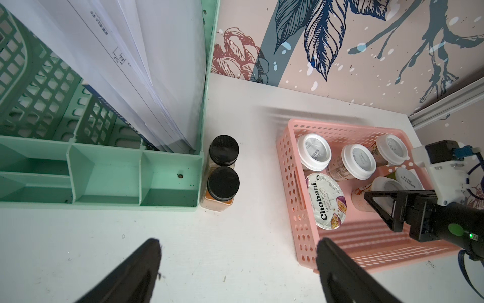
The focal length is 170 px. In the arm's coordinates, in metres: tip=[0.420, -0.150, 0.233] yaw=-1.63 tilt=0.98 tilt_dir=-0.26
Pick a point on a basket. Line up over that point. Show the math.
Basket: at (379, 248)
Where the gripper would land: (201, 243)
Gap right in the image ≈ 0.378 m
Gap up in the image ≈ -0.012 m
Image right, in the arm's axes = (cos(yaw), sin(yaw)) = (cos(-1.63), sin(-1.63)) = (-0.059, -0.998)
Image up, in the arm's axes = (-sin(yaw), cos(yaw)) = (0.998, -0.059)
Move = gap right * image right + gap up * image up = 0.378 * (-0.059, -0.998) + (-0.012) * (0.998, -0.059) = (-0.034, -0.377) m
New position = tip + move = (0.420, -0.150) + (-0.034, -0.377) = (0.386, -0.527) m
Distance to move = sqrt((-0.034)^2 + (-0.377)^2) = 0.379 m
Lined up before moving (within 0.02 m)? 0.379 >= 0.02, so no
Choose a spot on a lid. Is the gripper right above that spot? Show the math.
Lid: at (224, 146)
Where the gripper would land: (201, 243)
Gap right in the image ≈ 0.011 m
Gap up in the image ≈ 0.117 m
Image right, in the arm's axes = (cos(yaw), sin(yaw)) = (cos(-1.63), sin(-1.63)) = (-0.059, -0.998)
Image up, in the arm's axes = (-sin(yaw), cos(yaw)) = (0.998, -0.059)
Move = gap right * image right + gap up * image up = 0.011 * (-0.059, -0.998) + 0.117 * (0.998, -0.059) = (0.116, -0.018) m
New position = tip + move = (0.420, -0.150) + (0.116, -0.018) = (0.536, -0.168) m
Distance to move = sqrt(0.116^2 + (-0.018)^2) = 0.117 m
Lined up (within 0.02 m)? 0.117 >= 0.02, so no
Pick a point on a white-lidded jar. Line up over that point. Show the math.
White-lidded jar: at (313, 146)
Where the gripper would land: (201, 243)
Gap right in the image ≈ 0.195 m
Gap up in the image ≈ 0.158 m
Image right, in the arm's axes = (cos(yaw), sin(yaw)) = (cos(-1.63), sin(-1.63)) = (-0.059, -0.998)
Image up, in the arm's axes = (-sin(yaw), cos(yaw)) = (0.998, -0.059)
Move = gap right * image right + gap up * image up = 0.195 * (-0.059, -0.998) + 0.158 * (0.998, -0.059) = (0.146, -0.204) m
New position = tip + move = (0.420, -0.150) + (0.146, -0.204) = (0.566, -0.354) m
Distance to move = sqrt(0.146^2 + (-0.204)^2) = 0.251 m
Lined up before moving (within 0.02 m)? 0.251 >= 0.02, so no
